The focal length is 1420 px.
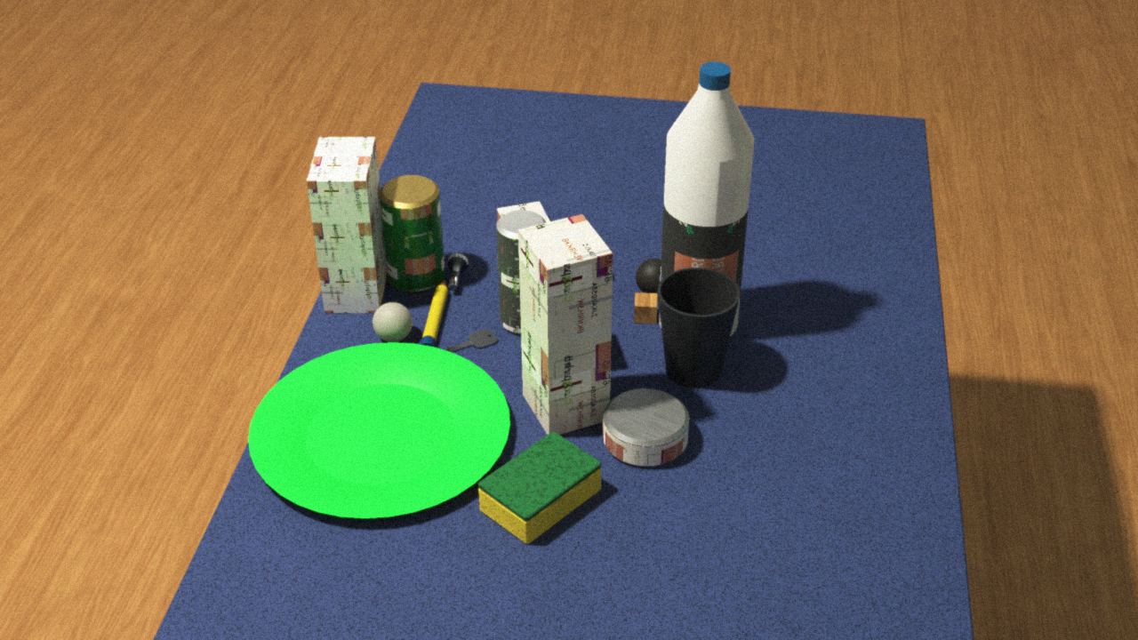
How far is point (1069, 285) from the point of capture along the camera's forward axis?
2710 millimetres

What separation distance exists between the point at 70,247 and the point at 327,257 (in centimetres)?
147.1

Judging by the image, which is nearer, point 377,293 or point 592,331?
point 592,331

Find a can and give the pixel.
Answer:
(645,428)

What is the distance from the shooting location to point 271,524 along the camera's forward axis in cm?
133.2

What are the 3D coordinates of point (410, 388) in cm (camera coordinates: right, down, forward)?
(-16.5, 7.1, 147.9)

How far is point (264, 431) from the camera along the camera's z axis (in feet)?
4.636

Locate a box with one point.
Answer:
[348, 224]

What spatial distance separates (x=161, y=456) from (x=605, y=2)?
6.141 feet

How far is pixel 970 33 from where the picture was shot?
139.50 inches

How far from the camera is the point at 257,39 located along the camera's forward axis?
3.522 metres

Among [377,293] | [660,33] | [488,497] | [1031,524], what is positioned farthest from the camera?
[660,33]

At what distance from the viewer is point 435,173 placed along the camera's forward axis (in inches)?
71.53

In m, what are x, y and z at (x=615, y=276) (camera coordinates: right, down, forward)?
(0.054, -0.051, 1.642)

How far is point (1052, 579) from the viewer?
6.983ft

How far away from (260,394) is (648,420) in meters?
1.235

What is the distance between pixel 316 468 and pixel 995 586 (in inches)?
46.25

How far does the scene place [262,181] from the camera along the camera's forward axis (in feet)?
9.858

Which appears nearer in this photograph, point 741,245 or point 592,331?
point 592,331
